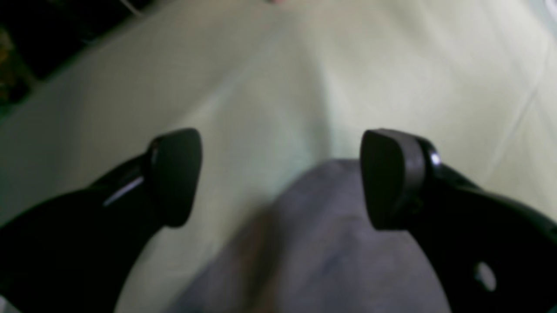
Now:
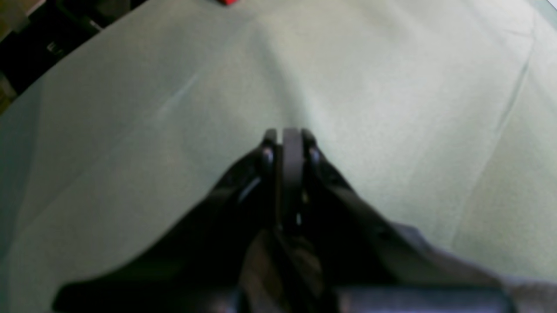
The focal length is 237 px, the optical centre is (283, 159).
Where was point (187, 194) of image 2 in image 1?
[219, 190]
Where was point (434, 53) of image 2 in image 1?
[456, 62]
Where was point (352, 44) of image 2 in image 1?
[380, 46]
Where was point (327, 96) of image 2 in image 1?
[352, 100]
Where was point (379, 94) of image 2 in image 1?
[401, 101]
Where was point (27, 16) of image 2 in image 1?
out of view
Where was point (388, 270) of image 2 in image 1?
on the gripper
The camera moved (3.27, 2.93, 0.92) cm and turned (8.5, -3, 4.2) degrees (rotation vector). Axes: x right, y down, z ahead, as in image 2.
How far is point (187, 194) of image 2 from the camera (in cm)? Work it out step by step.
In image 1: (219, 190)
Lens distortion: small
Corrected for the turn = (219, 190) rotated by (-8.5, 3, -4.2) degrees = (234, 230)
Shift in x = 234 - 187 = 47 px
Pixels from centre = 234 - 283 = -49 px
Depth = (focal length · move right - pixels from centre · move ahead) / shift = (237 · 3.27 - (-49) · 0.92) / 47 = (774.99 - (-45.08)) / 47 = 820.07 / 47 = 17.4 cm
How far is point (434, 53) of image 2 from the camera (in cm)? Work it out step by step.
In image 1: (456, 62)
Lens distortion: small
Corrected for the turn = (456, 62) rotated by (-8.5, 3, -4.2) degrees = (460, 86)
Shift in y = 86 - 53 = 33 px
Pixels from centre = 86 - 159 = -73 px
Depth = (focal length · move down - pixels from centre · move ahead) / shift = (237 · 2.93 - (-73) · 0.92) / 33 = (694.41 - (-67.16)) / 33 = 761.57 / 33 = 23.1 cm
